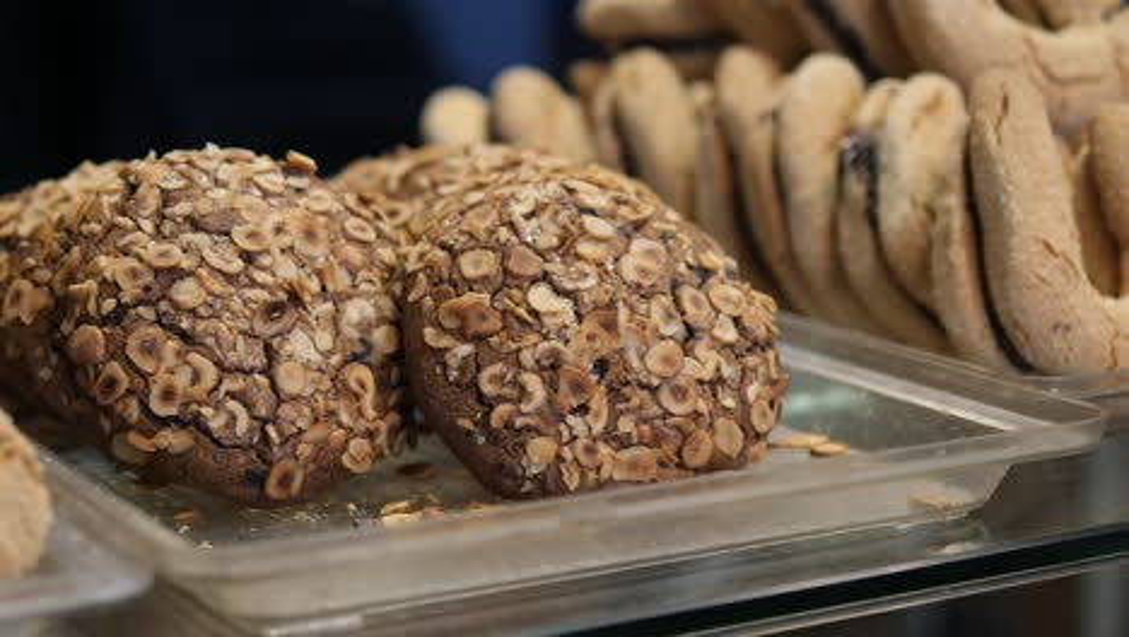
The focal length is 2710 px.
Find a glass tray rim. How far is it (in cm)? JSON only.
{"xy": [633, 500], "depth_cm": 68.4}
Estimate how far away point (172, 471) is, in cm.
73.6
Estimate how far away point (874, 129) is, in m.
0.918
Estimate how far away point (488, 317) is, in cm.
74.1
